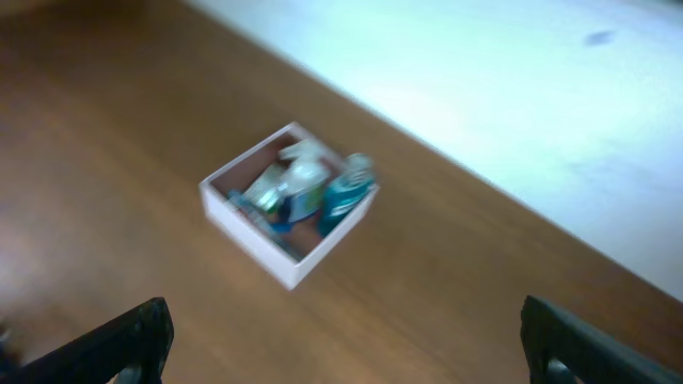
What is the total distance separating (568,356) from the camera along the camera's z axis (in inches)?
2.98

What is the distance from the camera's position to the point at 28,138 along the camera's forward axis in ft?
1.93

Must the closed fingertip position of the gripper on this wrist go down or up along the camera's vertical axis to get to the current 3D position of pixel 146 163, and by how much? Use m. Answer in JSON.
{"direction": "up", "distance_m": 0.082}

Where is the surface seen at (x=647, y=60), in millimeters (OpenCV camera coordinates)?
(448, -189, 498)

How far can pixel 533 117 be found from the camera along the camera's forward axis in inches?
24.85

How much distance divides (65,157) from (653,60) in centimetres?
93.1

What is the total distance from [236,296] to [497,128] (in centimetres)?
56.9

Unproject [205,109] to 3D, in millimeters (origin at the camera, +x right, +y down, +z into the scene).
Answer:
(-273, -167, 710)

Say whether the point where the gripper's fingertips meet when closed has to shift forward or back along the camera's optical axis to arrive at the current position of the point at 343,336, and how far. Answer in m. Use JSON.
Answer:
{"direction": "forward", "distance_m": 0.409}

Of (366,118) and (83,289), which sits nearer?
(83,289)

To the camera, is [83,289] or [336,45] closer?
[83,289]

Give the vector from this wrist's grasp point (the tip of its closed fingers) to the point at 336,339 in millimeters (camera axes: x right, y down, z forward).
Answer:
(-2, 181, 406)

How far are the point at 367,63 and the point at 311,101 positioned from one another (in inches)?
5.99

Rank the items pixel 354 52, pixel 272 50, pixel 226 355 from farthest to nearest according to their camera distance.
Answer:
pixel 272 50, pixel 354 52, pixel 226 355

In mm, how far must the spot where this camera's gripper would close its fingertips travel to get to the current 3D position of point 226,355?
436

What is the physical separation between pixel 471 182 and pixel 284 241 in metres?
0.42

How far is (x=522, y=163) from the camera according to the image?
694 mm

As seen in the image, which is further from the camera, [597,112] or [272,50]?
[272,50]

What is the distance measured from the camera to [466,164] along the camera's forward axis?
77.1 cm

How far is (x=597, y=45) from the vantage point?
0.52m

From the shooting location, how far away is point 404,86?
0.75 meters

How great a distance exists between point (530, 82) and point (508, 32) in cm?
9.5

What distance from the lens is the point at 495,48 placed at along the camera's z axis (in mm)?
603

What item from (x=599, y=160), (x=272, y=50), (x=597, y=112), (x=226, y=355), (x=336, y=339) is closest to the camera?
(x=226, y=355)

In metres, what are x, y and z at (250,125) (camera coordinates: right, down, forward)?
(-0.181, -0.134, 0.709)

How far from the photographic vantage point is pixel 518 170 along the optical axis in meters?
0.71

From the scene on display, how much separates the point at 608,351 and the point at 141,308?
10.1 centimetres
